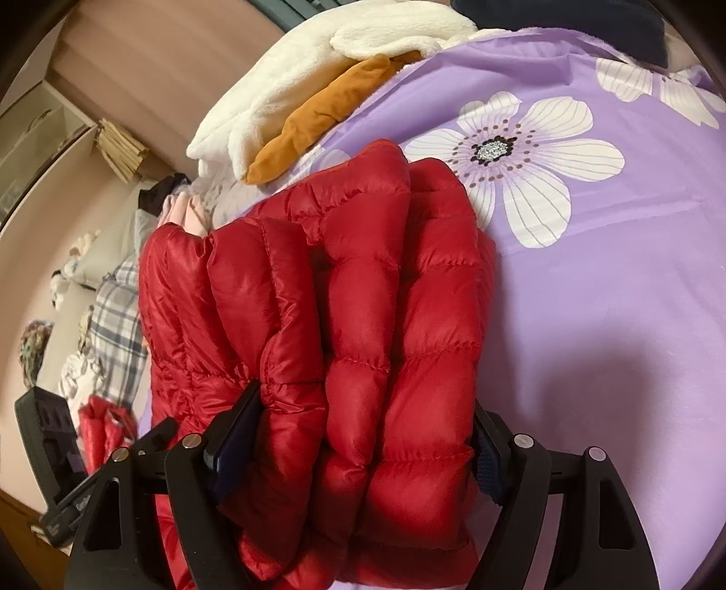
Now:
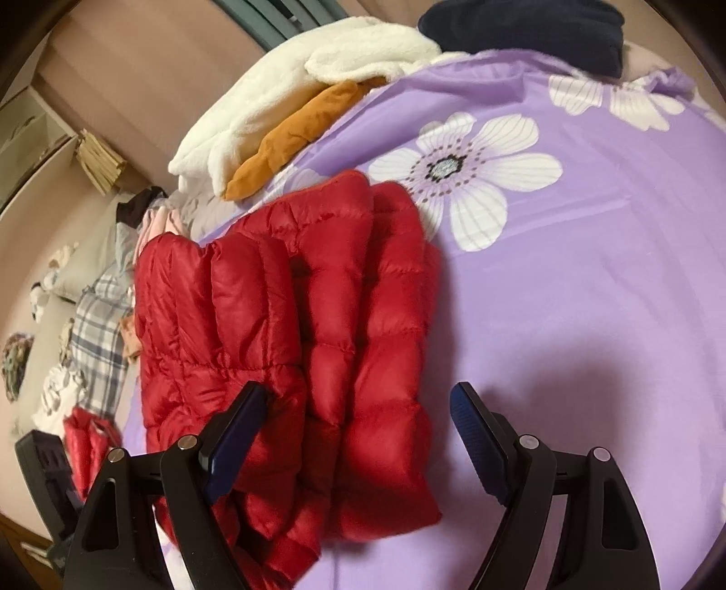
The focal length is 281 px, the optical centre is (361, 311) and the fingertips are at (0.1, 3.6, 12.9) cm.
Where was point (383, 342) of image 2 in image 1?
[426, 361]
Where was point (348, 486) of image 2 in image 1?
[371, 538]
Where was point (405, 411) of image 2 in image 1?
[452, 459]
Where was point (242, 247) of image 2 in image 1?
[244, 238]
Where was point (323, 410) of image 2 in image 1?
[344, 444]
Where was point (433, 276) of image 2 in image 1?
[489, 275]
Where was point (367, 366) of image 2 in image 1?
[404, 393]
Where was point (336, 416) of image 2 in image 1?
[361, 455]
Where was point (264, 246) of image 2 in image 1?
[271, 235]
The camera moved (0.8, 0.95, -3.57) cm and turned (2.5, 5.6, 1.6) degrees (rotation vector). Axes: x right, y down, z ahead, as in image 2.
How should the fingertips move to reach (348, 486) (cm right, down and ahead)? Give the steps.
Match in image 1: (371, 538)
Lens distortion: too large to triangulate
Estimated depth ≈ 10.9 cm
Right of the camera ≈ -0.6 cm
Down from the camera ≈ 7.9 cm
Offset = (right, down, depth) − fingertips = (-0.6, 7.9, 10.9) − (0.1, 3.6, 12.9) = (-0.7, 4.3, -2.0) cm
Is that point where the fingertips would close? no
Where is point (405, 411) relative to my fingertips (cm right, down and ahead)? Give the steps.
Match in image 1: (452, 459)
Lens distortion: too large to triangulate
Estimated depth ≈ 11.0 cm
Right of the camera ≈ 1.8 cm
Down from the camera ≈ 4.1 cm
Offset = (right, down, depth) − fingertips = (1.8, 4.1, 11.0) − (0.1, 3.6, 12.9) = (1.7, 0.5, -1.9) cm
Is that point where the fingertips would close? yes
